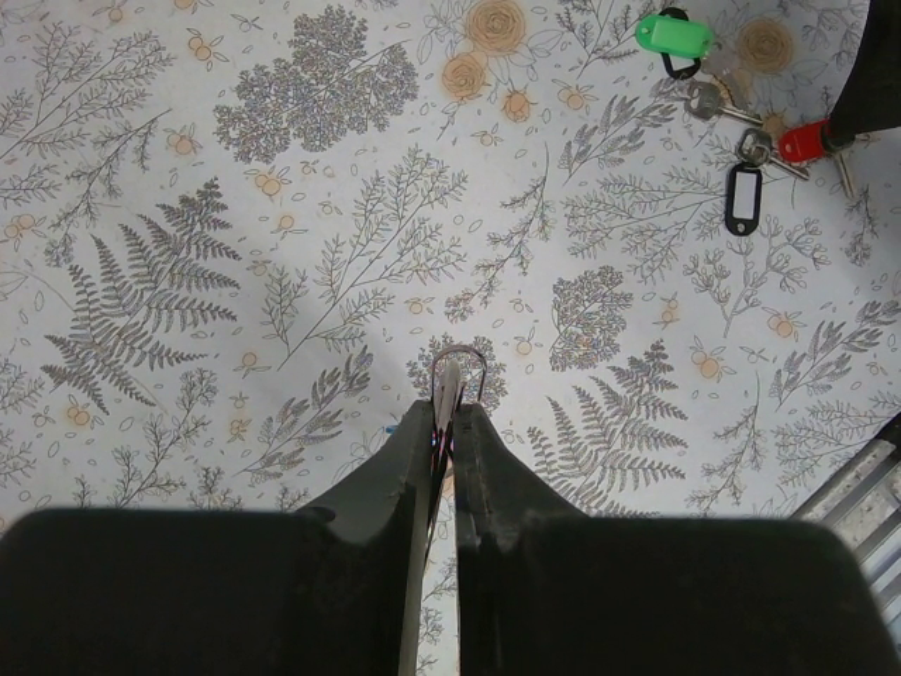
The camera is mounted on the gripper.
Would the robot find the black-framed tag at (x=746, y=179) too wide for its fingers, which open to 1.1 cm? yes
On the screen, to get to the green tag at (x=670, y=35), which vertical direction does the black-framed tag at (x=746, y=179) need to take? up
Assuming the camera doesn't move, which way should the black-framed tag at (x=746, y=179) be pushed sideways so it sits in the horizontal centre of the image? left
